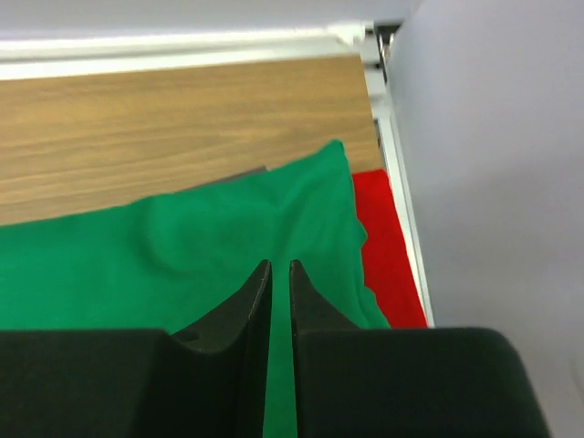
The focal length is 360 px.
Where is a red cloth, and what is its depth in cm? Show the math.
Location: (386, 264)
Opposite edges: (362, 257), (404, 246)
Size in pixels = sqrt((404 - 362)**2 + (257 - 246)**2) = 43 px
Real size ~ 2.7 cm
Depth = focal length * real size / size in pixels = 360 * 2.7 / 43 = 22.6 cm
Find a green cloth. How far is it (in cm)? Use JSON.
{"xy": [152, 262], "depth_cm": 19.5}
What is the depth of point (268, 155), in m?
0.25
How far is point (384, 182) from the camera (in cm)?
23.0
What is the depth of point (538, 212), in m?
0.18
